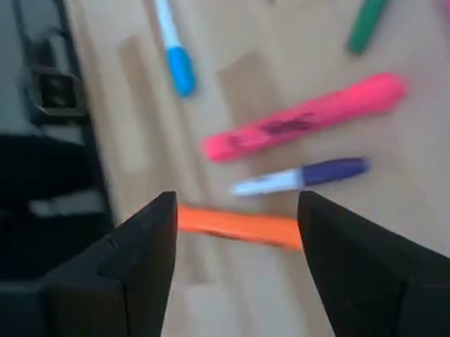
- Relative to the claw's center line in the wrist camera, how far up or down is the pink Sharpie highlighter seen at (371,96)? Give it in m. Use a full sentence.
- In tool coordinates, the vertical delta from the gripper's pointing axis to the pink Sharpie highlighter seen at (371,96) is 0.015 metres up.
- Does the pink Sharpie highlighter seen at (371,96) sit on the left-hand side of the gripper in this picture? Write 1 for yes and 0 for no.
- 0
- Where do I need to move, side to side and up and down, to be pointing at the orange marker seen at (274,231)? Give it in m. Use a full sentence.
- Before approaching the orange marker seen at (274,231), the arm must first move 0.030 metres right and 0.066 metres down.
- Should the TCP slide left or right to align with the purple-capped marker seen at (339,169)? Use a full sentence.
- In the photo, the purple-capped marker seen at (339,169) is found to the right of the gripper.
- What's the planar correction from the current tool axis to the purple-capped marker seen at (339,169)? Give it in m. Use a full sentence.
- To center the purple-capped marker seen at (339,169) on the tool axis, the gripper moves 0.061 metres right and 0.023 metres down.
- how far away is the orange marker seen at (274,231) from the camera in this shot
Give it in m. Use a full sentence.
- Measured from the camera, the orange marker seen at (274,231) is 0.208 metres away.
